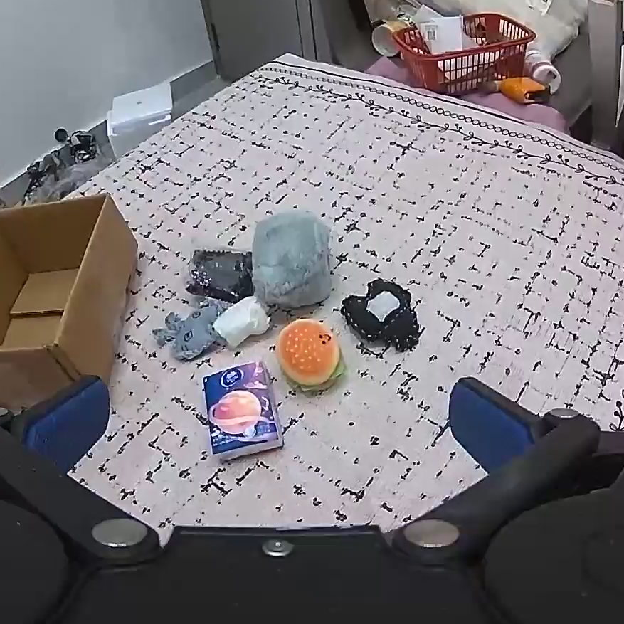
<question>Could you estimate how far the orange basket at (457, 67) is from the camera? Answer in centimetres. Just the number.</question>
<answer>71.1</answer>
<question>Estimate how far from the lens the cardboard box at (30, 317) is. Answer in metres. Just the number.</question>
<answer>0.532</answer>
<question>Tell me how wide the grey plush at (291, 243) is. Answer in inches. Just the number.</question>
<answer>2.5</answer>
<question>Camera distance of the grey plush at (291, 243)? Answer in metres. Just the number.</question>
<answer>0.447</answer>
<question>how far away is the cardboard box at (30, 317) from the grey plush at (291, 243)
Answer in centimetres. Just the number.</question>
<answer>30.2</answer>
